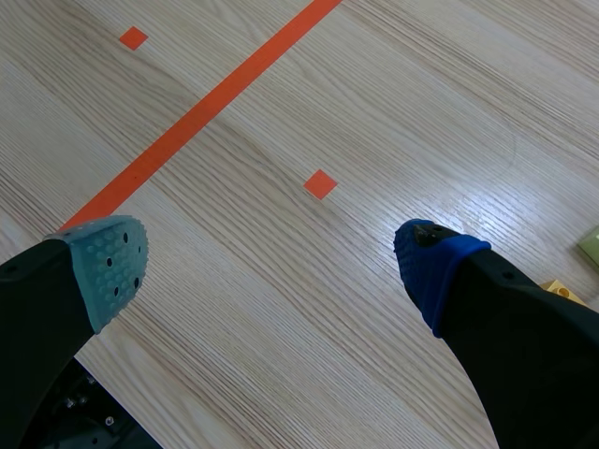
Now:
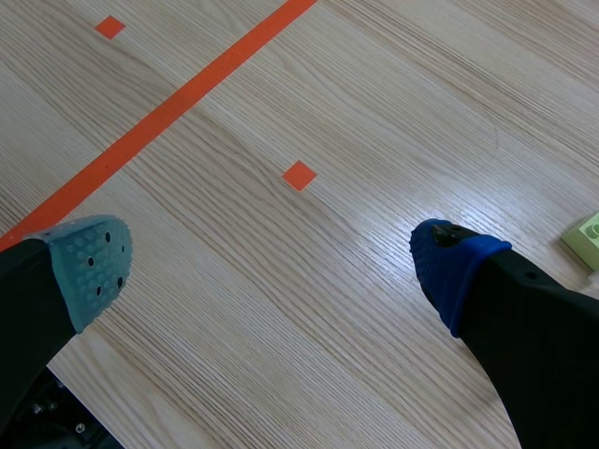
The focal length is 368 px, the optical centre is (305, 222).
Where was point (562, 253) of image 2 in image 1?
[579, 259]
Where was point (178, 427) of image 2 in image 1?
[210, 427]
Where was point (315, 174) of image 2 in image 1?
[336, 183]
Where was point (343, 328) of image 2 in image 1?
[364, 334]
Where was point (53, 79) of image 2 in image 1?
[81, 92]
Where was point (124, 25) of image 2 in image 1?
[146, 36]
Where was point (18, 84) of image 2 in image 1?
[48, 97]
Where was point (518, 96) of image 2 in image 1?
[537, 101]
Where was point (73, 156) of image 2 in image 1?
[103, 168]
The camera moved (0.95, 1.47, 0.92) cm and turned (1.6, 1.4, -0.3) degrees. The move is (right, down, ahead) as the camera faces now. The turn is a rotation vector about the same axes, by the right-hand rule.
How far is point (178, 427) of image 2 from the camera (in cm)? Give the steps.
In image 1: (210, 427)
Lens distortion: small
With the camera's turn undone = (210, 427) rotated by (-1.6, -1.4, 0.3) degrees = (198, 442)
Disparity in x = 198 − 178 = 20 px
Pixels from centre = 198 − 305 = -107 px
Depth = (focal length × move right − pixels from centre × move ahead) / disparity = (368 × 0.95 − (-107) × 0.92) / 20 = (349.6 − (-98.44)) / 20 = 448.04 / 20 = 22.4 cm
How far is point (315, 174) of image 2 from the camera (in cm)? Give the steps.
In image 1: (336, 183)
Lens distortion: small
With the camera's turn undone = (336, 183) rotated by (-1.6, -1.4, 0.3) degrees = (327, 194)
Disparity in y = 194 − 174 = 20 px
Pixels from centre = 194 − 222 = -28 px
Depth = (focal length × move down − pixels from centre × move ahead) / disparity = (368 × 1.47 − (-28) × 0.92) / 20 = (540.96 − (-25.76)) / 20 = 566.72 / 20 = 28.3 cm
